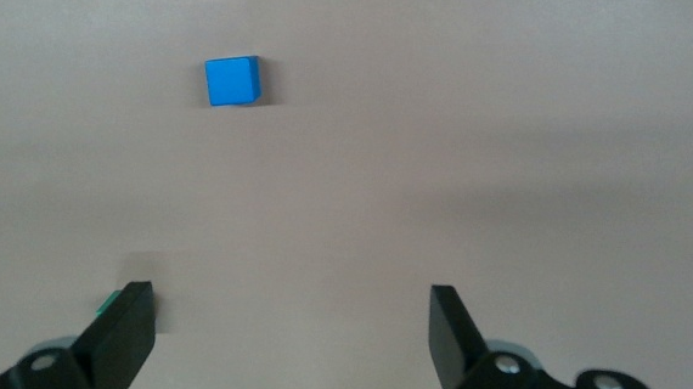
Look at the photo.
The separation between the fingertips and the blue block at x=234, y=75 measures 36.9 centimeters.
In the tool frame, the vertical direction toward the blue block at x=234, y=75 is up.
